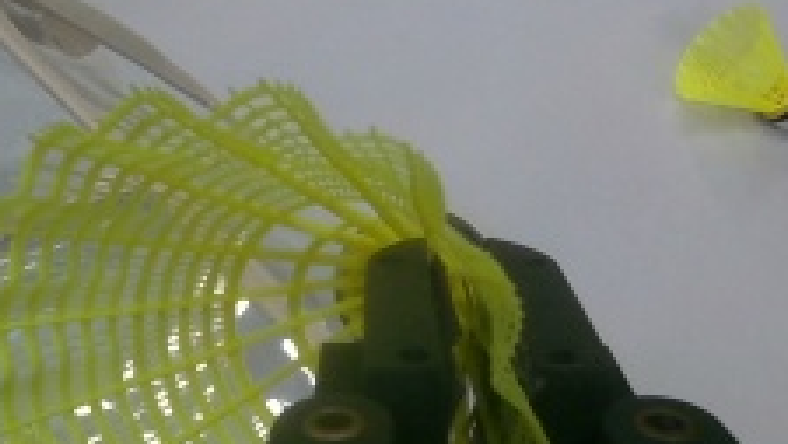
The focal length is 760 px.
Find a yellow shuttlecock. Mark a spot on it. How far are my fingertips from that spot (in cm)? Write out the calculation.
Where the fingertips would meet: pixel (447, 309), depth ≈ 11.4 cm
Yellow shuttlecock: pixel (733, 75), depth ≈ 44.0 cm
Forward = object depth - fingertip depth = 44.0 - 11.4 = 32.6 cm
Right of the fingertips ≈ 19.4 cm
Down from the fingertips ≈ -11.5 cm
Total distance = √(forward² + right² + down²) = √(32.6² + 19.4² + (-11.5)²) = 39.6 cm
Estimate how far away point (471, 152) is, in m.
0.426
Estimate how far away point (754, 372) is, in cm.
41.2
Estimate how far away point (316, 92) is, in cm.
41.8
